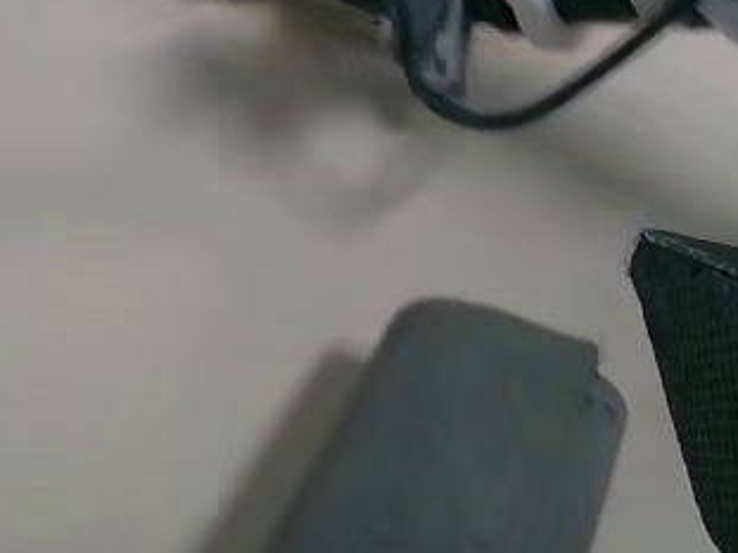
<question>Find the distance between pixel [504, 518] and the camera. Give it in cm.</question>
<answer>Close to 19.9 centimeters.</answer>
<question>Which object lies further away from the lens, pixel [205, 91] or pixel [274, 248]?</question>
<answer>That's pixel [205, 91].</answer>
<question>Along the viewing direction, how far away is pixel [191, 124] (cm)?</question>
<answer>33.1 centimeters, roughly.</answer>
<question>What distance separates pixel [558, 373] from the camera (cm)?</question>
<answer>Roughly 23.0 centimeters.</answer>
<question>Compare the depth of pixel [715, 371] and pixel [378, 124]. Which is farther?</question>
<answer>Pixel [378, 124], by depth.</answer>
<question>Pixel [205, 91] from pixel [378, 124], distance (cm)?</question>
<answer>Just about 6.7 centimeters.</answer>
